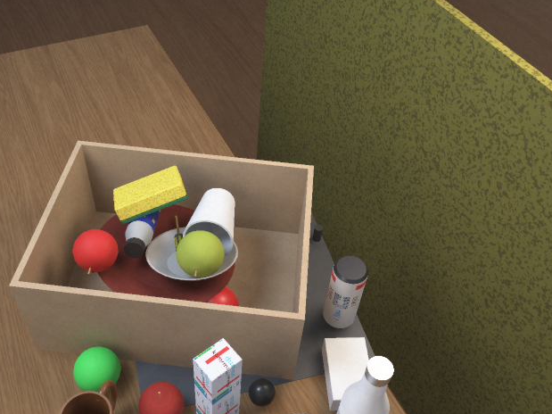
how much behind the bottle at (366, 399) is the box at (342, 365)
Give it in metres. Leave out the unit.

0.184

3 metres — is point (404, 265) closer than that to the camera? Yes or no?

Yes

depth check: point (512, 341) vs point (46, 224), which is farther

point (512, 341)

